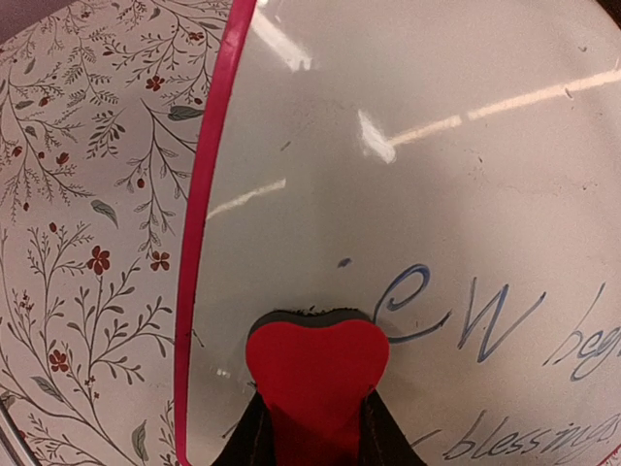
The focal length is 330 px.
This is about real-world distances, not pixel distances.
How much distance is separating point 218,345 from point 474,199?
93mm

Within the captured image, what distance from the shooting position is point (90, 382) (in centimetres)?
16.6

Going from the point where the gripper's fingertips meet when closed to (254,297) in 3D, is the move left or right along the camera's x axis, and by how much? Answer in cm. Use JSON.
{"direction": "left", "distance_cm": 1.9}

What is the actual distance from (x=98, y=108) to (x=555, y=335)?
34.6 centimetres

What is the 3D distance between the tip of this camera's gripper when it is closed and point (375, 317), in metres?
0.032

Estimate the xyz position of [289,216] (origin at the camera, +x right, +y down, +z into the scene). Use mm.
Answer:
(-6, -4, 88)

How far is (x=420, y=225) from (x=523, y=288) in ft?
0.154

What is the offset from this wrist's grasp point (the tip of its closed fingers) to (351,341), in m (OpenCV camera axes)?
(0.009, -0.024, -0.012)

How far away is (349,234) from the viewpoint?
8.9 centimetres

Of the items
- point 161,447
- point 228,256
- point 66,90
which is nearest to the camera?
point 228,256

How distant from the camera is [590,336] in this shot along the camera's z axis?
0.342 feet

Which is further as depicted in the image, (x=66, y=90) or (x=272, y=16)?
(x=66, y=90)

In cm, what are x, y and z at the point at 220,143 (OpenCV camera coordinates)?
(-2.3, -2.2, 8.0)

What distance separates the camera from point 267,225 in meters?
0.089

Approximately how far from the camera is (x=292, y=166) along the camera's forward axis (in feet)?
0.271

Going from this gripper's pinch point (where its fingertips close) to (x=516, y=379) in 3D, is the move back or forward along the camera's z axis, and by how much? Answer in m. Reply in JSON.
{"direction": "forward", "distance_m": 0.018}

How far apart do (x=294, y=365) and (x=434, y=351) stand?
0.176 feet

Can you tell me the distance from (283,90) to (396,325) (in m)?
0.077

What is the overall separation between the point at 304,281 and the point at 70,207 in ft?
0.691

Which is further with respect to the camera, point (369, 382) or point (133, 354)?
point (133, 354)

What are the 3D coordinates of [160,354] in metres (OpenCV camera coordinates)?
(-0.096, 0.078, 0.185)

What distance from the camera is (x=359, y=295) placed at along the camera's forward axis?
97 millimetres

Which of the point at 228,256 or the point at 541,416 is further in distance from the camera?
the point at 541,416

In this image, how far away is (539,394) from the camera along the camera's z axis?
0.383 feet

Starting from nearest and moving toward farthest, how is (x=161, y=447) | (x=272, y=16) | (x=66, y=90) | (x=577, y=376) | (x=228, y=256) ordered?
(x=272, y=16), (x=228, y=256), (x=577, y=376), (x=161, y=447), (x=66, y=90)

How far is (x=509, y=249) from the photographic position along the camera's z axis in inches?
3.54

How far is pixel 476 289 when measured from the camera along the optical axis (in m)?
0.095
